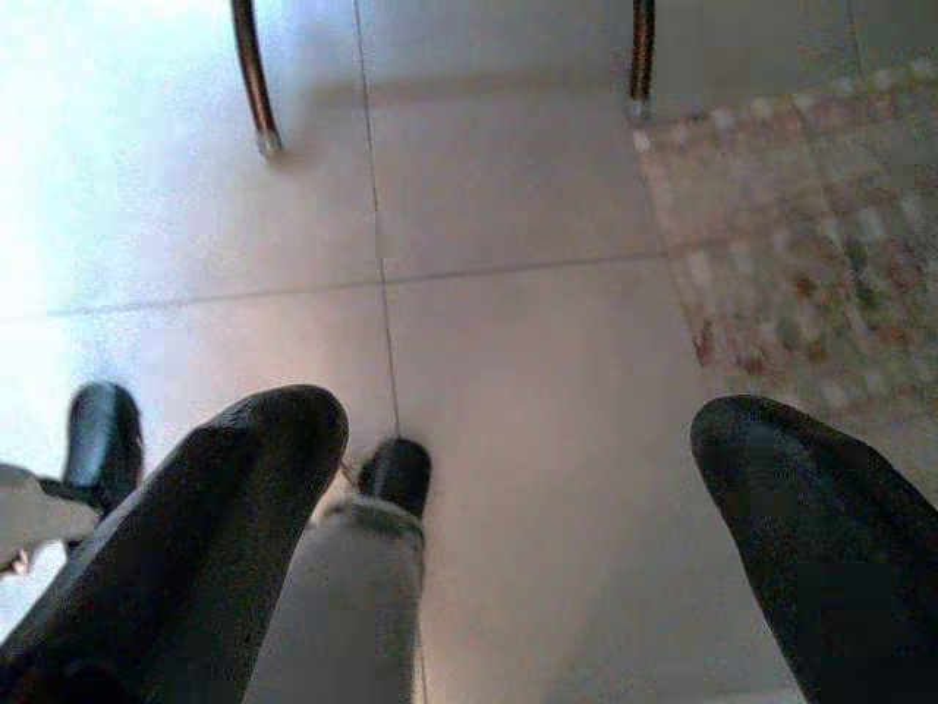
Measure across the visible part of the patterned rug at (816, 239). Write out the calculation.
Actual size ≈ 38.3 cm
Endpoints: (783, 98), (858, 412)
Apparent size = √((858 − 783)² + (412 − 98)²) = 323 px
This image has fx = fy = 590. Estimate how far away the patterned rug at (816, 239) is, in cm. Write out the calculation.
Depth = focal length × actual size ÷ apparent size = 590 × 38.3 ÷ 323 = 70.0 cm
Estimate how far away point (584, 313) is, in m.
0.68
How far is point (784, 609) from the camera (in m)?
0.08
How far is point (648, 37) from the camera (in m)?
0.62
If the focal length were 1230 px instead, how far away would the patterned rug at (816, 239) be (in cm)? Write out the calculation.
Depth = focal length × actual size ÷ apparent size = 1230 × 38.3 ÷ 323 = 145.8 cm
